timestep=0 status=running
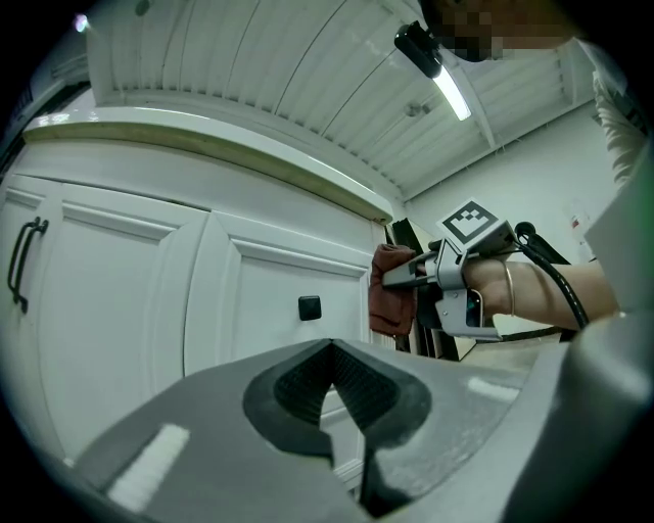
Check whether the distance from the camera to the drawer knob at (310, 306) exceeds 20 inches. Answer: nope
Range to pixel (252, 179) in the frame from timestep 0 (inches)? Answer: about 8.3 inches
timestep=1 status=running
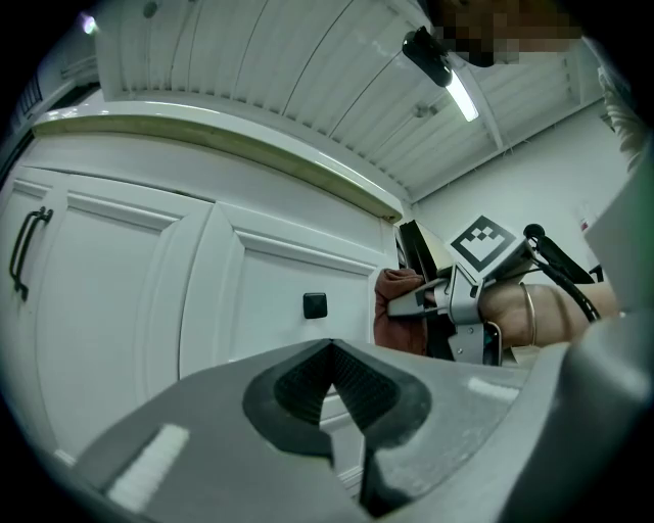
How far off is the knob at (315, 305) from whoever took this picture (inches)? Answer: about 7.0 inches
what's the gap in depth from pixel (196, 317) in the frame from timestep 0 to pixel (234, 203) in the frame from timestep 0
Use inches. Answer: about 2.3 inches
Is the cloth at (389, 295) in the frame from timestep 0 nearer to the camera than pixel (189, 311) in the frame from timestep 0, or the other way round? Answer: pixel (189, 311) in the frame from timestep 0
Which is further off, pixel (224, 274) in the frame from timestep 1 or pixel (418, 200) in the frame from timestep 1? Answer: pixel (418, 200) in the frame from timestep 1
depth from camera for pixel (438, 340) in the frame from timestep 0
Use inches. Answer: about 53.4 inches
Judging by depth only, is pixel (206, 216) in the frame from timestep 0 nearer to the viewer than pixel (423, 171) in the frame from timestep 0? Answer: yep
